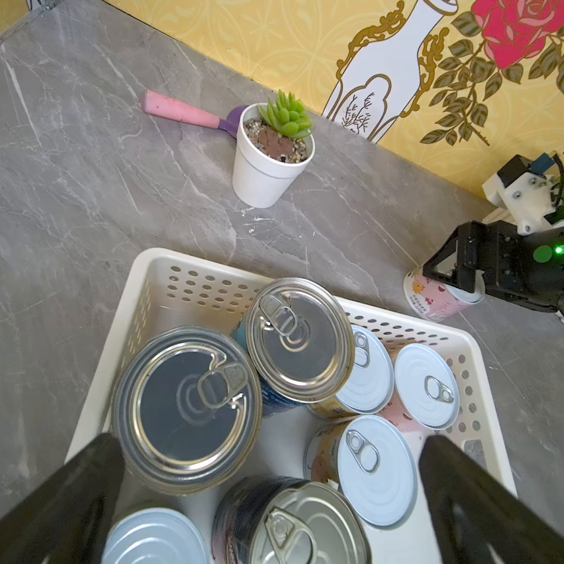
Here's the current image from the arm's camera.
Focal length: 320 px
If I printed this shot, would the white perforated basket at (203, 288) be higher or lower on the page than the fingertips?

Higher.

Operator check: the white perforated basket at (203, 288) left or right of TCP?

Left.

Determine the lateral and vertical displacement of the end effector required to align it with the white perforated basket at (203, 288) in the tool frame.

5.6 centimetres left, 5.1 centimetres down.

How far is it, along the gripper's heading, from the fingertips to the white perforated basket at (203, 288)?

18.5 centimetres.

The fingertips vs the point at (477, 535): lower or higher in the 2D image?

Higher.

